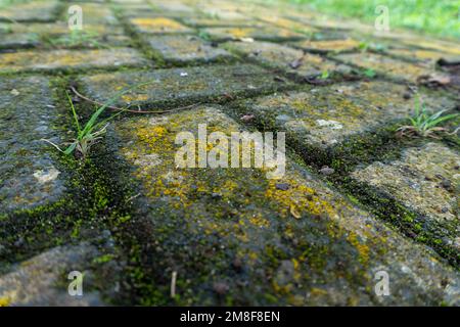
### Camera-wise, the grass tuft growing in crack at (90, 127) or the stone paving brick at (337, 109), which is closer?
The grass tuft growing in crack

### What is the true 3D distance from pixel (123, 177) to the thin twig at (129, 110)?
~8.6cm

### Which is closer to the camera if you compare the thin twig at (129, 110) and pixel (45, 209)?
Pixel (45, 209)

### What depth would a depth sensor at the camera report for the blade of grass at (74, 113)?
~35.9cm

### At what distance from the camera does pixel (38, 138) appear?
~35.8cm

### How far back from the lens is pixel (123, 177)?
~32.6cm

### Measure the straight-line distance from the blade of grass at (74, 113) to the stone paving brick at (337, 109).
~21.4cm

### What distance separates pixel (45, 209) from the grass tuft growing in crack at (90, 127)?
~7.7cm

